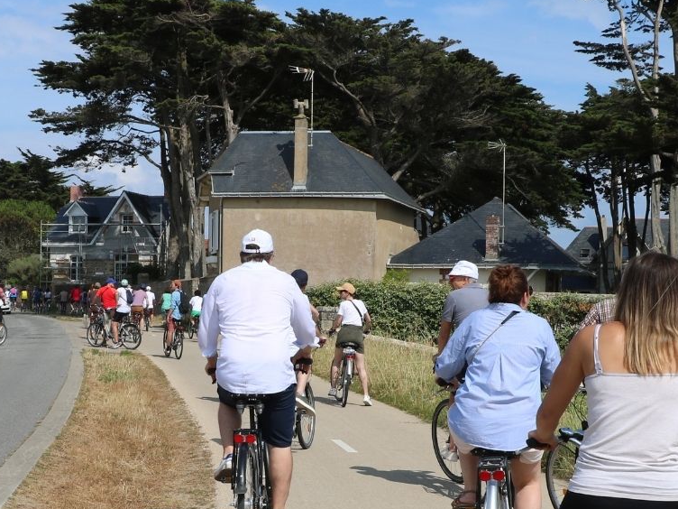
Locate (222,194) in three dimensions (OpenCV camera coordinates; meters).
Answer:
(-5.03, -2.56, 55.49)

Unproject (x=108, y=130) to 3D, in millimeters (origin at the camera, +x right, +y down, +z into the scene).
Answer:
(-9938, -5334, 55559)

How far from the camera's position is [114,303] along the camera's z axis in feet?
112

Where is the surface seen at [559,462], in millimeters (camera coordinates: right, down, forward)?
(1827, 1729, 10758)

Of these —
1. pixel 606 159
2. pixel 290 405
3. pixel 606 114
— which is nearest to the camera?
pixel 290 405

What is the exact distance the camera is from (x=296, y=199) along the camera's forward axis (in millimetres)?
56256

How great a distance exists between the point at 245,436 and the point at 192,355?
24817mm

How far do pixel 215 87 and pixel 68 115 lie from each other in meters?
6.51

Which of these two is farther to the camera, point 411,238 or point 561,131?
point 411,238

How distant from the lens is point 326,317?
40.5 metres

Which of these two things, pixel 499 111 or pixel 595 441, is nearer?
pixel 595 441

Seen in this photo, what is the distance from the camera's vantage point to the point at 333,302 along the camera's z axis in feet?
151

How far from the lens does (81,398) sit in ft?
59.5

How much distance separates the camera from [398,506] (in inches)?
382

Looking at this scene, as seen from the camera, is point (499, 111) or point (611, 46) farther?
point (499, 111)

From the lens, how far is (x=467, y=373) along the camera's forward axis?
279 inches

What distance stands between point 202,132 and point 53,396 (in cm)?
4140

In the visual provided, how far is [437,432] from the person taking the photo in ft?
41.3

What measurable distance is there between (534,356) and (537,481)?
0.67m

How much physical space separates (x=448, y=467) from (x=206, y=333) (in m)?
4.16

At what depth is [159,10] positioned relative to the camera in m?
52.2

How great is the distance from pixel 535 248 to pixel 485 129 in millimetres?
6741

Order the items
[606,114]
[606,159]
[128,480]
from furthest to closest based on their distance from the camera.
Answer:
1. [606,159]
2. [606,114]
3. [128,480]
